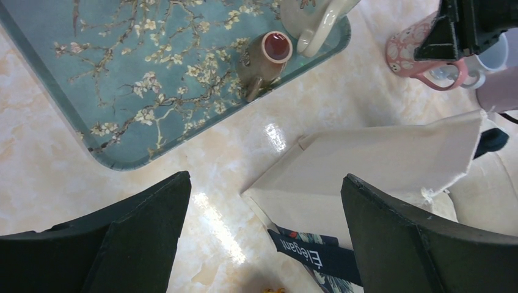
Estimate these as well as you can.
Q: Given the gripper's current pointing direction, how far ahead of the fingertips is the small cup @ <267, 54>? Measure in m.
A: 0.216 m
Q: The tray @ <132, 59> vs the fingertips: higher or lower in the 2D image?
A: higher
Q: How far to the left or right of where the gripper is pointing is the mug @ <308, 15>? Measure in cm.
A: right by 6.4 cm
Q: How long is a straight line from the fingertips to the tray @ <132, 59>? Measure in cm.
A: 30.7 cm
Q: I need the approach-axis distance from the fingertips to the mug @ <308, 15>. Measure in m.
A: 0.306 m
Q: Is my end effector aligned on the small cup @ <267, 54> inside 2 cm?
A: nope
